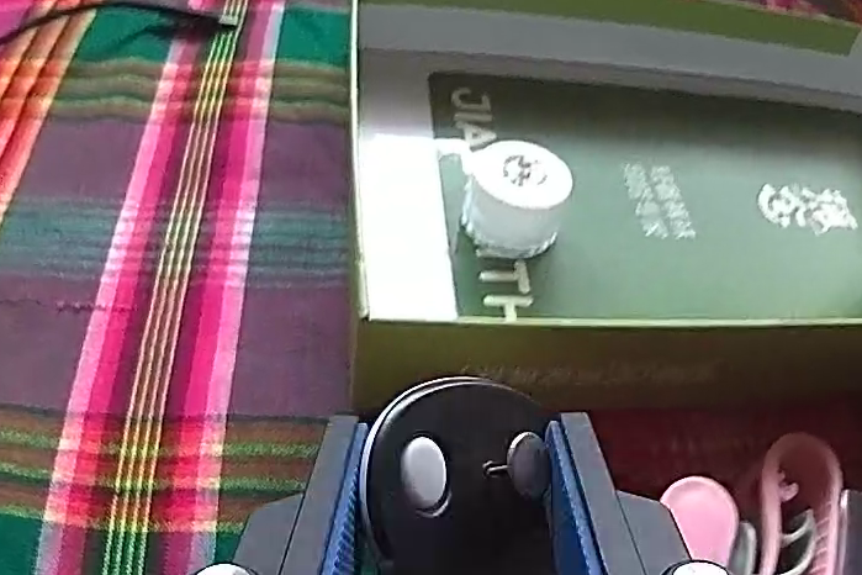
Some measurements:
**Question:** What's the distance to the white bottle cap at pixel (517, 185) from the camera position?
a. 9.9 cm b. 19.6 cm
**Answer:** b. 19.6 cm

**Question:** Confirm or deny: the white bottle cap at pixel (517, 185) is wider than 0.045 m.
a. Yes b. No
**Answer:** b. No

